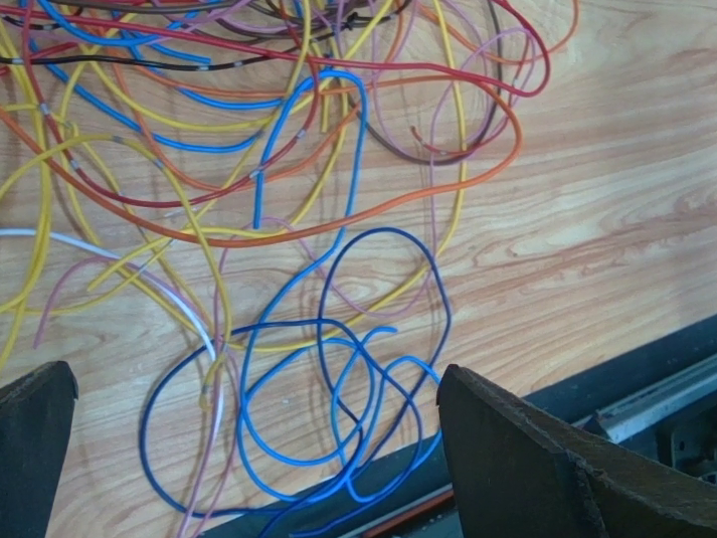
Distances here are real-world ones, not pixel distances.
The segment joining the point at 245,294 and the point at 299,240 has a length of three centimetres.
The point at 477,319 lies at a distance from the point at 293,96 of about fourteen centimetres.
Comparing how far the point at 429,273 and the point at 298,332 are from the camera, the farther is the point at 429,273.
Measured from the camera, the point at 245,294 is twenty-four centimetres away.
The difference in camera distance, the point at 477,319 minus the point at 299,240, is seven centimetres.
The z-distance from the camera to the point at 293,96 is twenty-five centimetres.
